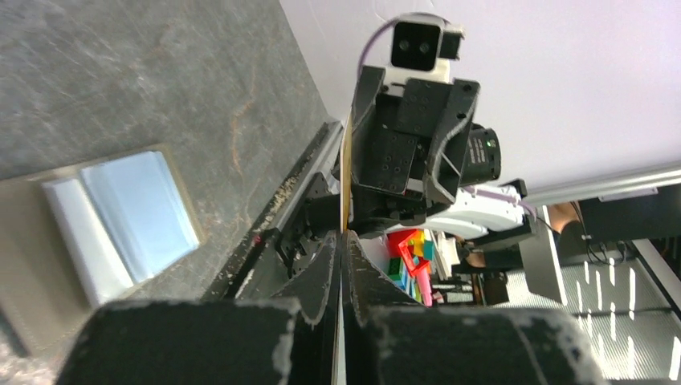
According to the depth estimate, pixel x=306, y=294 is 8.1 centimeters from the camera.
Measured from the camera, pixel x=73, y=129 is 25.6 centimeters away.
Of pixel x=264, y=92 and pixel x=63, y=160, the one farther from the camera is pixel x=264, y=92.
